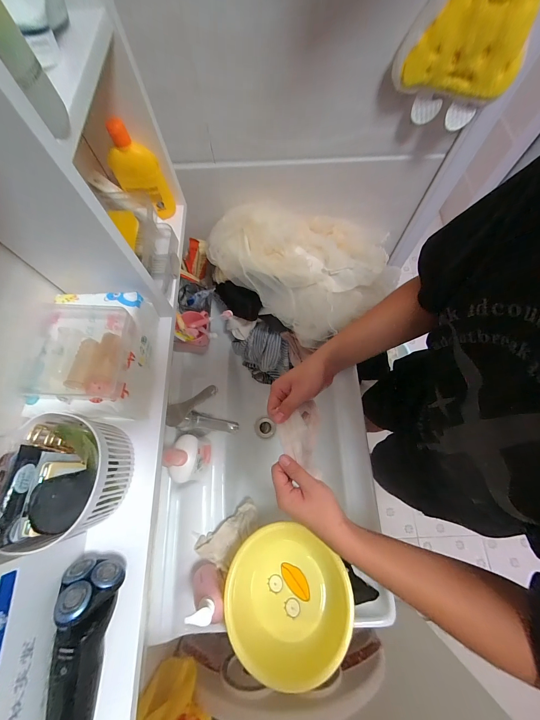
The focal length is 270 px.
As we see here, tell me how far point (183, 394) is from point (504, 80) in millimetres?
801

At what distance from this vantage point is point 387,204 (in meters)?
0.581

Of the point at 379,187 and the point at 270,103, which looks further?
the point at 379,187

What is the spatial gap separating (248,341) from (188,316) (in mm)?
169

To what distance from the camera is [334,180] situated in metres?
0.536

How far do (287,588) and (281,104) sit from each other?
0.870 meters

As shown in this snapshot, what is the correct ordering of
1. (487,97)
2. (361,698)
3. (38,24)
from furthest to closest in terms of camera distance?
(361,698)
(487,97)
(38,24)

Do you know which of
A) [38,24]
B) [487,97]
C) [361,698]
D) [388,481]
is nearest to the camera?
[38,24]

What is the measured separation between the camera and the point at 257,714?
1.574 feet

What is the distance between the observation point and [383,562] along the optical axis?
340 mm

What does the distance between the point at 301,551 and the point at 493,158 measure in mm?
1616

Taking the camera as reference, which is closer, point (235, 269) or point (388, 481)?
point (235, 269)

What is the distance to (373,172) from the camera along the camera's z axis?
52.0 cm

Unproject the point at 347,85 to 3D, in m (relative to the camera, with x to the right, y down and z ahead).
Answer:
(0.119, -0.421, 0.416)

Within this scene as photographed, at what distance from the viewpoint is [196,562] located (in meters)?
0.590

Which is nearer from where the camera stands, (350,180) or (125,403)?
(125,403)

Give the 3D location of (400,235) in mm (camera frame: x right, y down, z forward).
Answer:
(314, -300, 653)

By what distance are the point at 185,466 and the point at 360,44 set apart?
0.724 m

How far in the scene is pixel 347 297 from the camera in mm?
575

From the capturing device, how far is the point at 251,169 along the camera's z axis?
1.700 ft

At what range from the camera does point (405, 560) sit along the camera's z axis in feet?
1.118

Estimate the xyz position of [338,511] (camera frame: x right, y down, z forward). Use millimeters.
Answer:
(93, 204, 367)

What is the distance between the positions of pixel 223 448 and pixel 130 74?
69.9 cm
